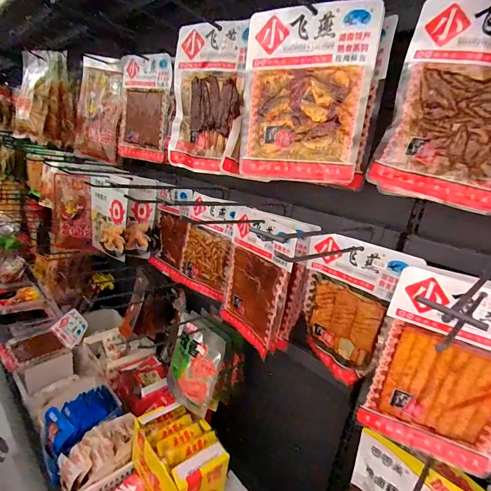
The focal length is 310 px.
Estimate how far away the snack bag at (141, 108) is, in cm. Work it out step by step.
Endpoints: (148, 54), (143, 161)
Real size ≈ 27.2 cm
Size in pixels = √((148 - 143)² + (161 - 54)²) = 107 px
Depth = focal length · real size / size in pixels = 310 · 27.2 / 107 = 78.8 cm
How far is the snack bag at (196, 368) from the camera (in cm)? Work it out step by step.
Endpoints: (205, 320), (183, 405)
Real size ≈ 20.2 cm
Size in pixels = √((205 - 183)² + (405 - 320)²) = 88 px
Depth = focal length · real size / size in pixels = 310 · 20.2 / 88 = 71.2 cm
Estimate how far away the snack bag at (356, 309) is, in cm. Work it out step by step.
Endpoints: (400, 252), (334, 377)
Real size ≈ 23.6 cm
Size in pixels = √((400 - 334)² + (377 - 252)²) = 141 px
Depth = focal length · real size / size in pixels = 310 · 23.6 / 141 = 51.9 cm
